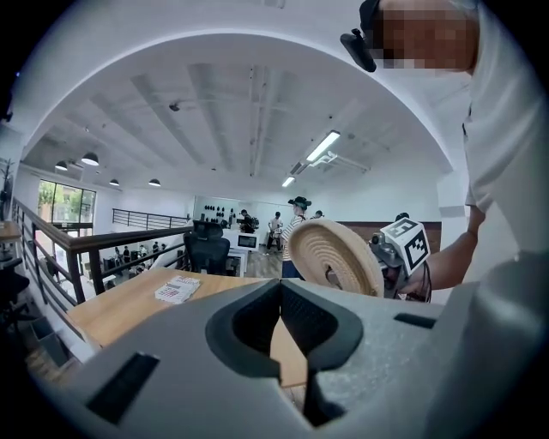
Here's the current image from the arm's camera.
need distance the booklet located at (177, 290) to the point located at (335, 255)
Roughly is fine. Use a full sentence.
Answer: The straight-line distance between the booklet located at (177, 290) and the point located at (335, 255) is 79 centimeters.
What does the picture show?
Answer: A fisheye view from a gripper over a wooden table in a bright, white-walled room with railings, where a person at the right holds another device near a round woven item and other people stand in the background.
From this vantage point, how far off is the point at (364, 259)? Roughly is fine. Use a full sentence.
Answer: The z-distance from the camera to the point at (364, 259) is 13 centimeters.
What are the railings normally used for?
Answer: They keep people from falling over an edge.
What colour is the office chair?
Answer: The office chair is black.
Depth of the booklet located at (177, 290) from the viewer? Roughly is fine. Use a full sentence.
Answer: The z-distance from the camera to the booklet located at (177, 290) is 55 centimeters.
